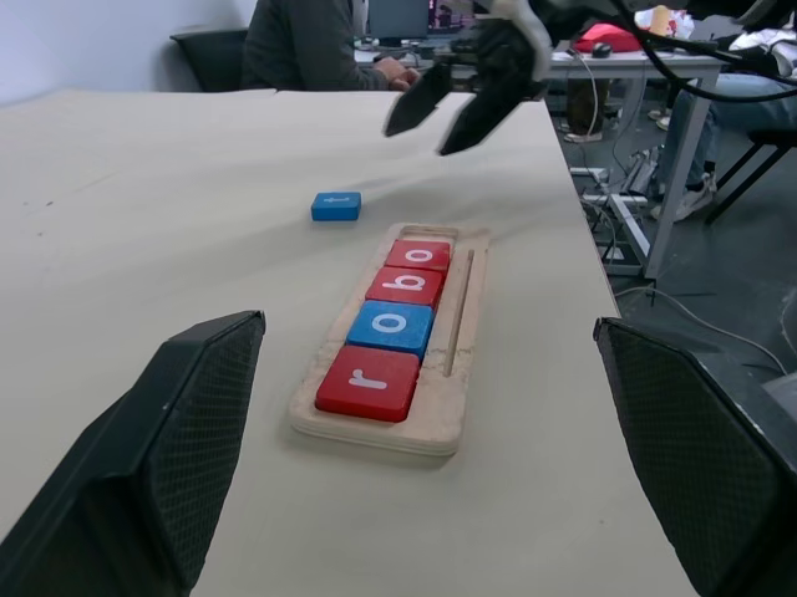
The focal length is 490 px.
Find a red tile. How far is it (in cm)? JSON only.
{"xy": [369, 382], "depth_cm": 16.4}
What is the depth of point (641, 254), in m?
1.621
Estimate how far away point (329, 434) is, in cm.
15.6
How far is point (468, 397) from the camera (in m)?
0.172
